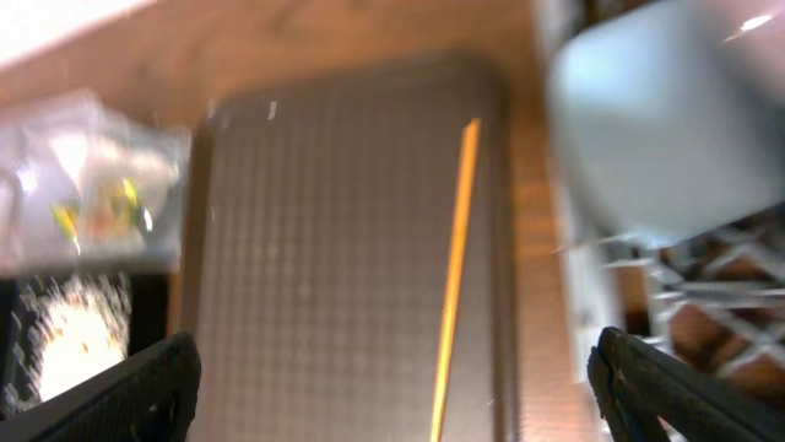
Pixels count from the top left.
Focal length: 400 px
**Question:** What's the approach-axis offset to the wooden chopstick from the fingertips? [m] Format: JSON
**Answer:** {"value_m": 0.230}

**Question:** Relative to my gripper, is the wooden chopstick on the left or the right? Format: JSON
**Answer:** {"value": "right"}

